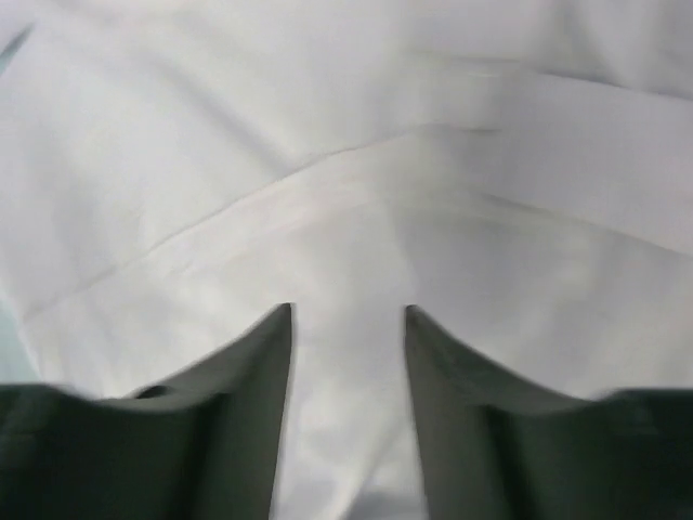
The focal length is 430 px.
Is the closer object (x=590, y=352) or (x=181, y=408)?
(x=181, y=408)

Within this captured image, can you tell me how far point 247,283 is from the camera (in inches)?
10.37

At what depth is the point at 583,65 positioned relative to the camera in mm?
140

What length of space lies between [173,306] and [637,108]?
0.976 ft

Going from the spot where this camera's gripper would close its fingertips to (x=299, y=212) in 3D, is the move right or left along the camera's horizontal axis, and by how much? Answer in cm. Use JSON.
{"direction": "left", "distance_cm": 2.6}

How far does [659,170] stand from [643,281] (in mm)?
38

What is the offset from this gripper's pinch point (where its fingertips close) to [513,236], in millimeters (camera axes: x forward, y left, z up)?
(19, -66, 27)

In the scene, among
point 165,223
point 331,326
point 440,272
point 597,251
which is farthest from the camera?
point 165,223

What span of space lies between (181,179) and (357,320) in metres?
0.15

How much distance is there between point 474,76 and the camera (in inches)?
6.36

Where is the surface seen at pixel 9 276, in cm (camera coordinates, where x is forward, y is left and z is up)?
(45.0, 36.8, -1.6)

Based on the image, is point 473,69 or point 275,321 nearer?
point 275,321

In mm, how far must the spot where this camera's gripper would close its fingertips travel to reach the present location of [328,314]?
82

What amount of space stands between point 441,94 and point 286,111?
0.08 meters

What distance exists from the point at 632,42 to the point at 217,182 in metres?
0.21

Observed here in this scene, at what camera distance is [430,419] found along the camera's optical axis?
0.10 meters

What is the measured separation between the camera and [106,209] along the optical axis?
1.090 ft

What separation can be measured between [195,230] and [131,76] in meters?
0.11

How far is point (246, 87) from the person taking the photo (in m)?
0.23

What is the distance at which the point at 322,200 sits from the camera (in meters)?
0.22

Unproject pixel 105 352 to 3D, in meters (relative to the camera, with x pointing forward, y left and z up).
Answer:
(0.381, 0.223, -0.082)

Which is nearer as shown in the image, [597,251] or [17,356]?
[597,251]

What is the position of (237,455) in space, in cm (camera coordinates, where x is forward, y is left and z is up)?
(7.9, 2.1, -3.6)

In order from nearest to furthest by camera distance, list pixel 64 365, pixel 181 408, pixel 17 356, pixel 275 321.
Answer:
pixel 181 408 < pixel 275 321 < pixel 64 365 < pixel 17 356

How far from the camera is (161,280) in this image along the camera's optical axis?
12.33 inches

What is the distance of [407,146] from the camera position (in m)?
0.18

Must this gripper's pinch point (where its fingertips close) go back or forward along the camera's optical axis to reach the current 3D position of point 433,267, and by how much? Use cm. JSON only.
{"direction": "forward", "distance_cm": 4.1}
